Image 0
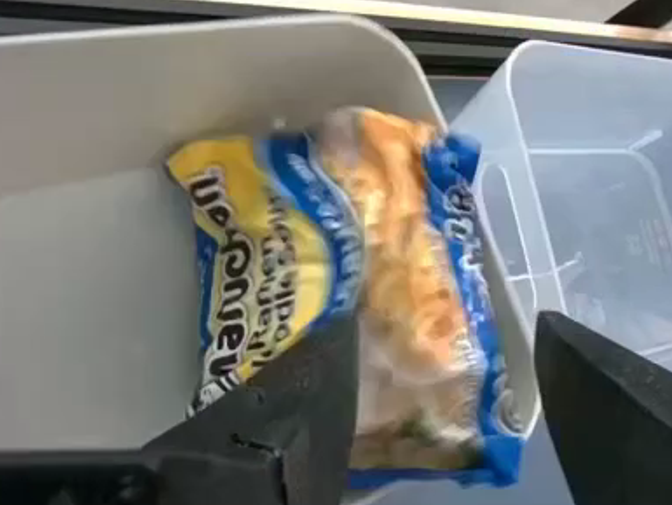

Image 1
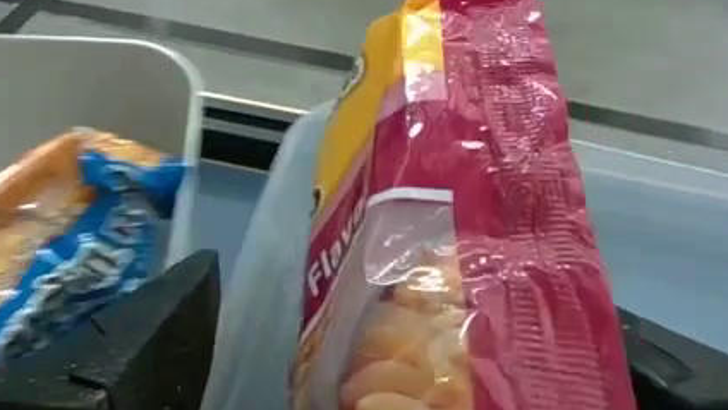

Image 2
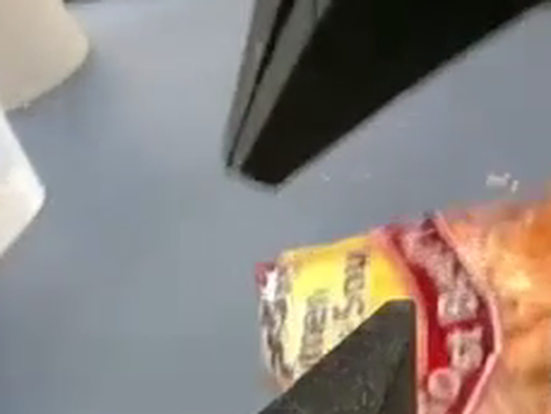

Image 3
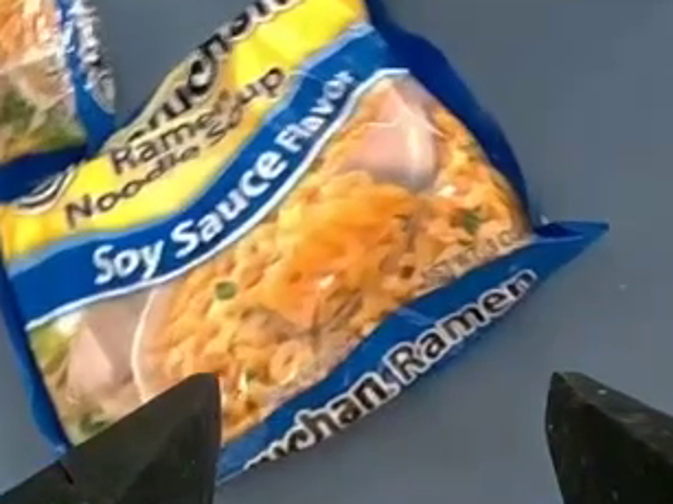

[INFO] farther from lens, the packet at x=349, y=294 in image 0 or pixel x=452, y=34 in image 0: pixel x=452, y=34 in image 0
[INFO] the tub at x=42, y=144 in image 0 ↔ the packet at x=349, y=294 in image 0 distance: 10 cm
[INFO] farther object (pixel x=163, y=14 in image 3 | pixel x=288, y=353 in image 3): pixel x=163, y=14 in image 3
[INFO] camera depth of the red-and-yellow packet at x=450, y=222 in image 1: 8 cm
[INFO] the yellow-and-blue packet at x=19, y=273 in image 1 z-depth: 11 cm
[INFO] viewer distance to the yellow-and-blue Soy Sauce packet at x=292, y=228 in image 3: 16 cm
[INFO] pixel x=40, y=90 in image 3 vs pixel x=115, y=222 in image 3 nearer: pixel x=115, y=222 in image 3
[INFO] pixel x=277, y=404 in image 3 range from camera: 15 cm
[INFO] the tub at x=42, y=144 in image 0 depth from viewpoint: 18 cm
